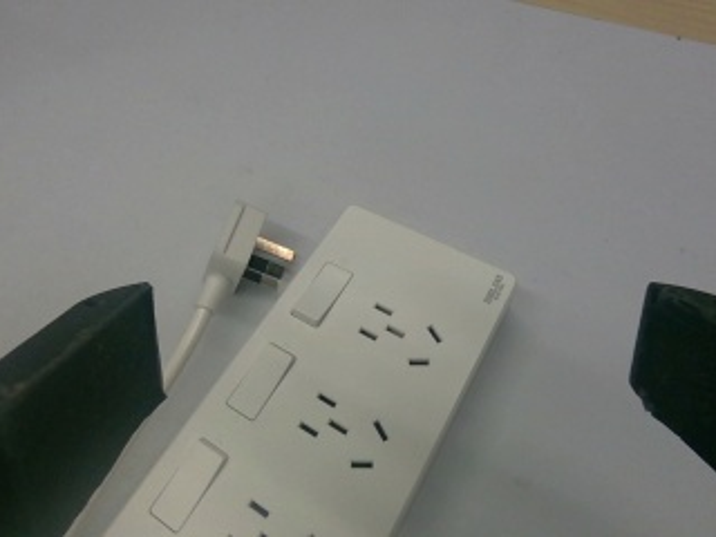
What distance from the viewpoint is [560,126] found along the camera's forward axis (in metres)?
0.285

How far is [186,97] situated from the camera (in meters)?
0.317

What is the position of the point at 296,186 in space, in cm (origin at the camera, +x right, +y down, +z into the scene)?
(-3.5, -4.6, 27.2)

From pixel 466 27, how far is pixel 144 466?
0.330 metres

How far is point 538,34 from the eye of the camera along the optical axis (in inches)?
12.99

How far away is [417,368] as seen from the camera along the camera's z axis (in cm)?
18.9

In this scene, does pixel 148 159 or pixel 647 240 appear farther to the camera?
pixel 148 159

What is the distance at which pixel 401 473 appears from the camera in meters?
0.170

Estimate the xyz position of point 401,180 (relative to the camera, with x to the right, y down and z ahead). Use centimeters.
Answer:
(2.4, -4.9, 27.0)

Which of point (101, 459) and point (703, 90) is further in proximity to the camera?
point (703, 90)

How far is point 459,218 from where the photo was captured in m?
0.255

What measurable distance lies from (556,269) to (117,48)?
0.336m

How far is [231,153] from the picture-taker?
288 millimetres

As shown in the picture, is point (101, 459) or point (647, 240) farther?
point (647, 240)

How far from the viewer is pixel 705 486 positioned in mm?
185

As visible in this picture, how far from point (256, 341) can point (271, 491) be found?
0.057 metres

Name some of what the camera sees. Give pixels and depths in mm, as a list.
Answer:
- strip [245,253]: 213 mm

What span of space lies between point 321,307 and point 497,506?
0.102m
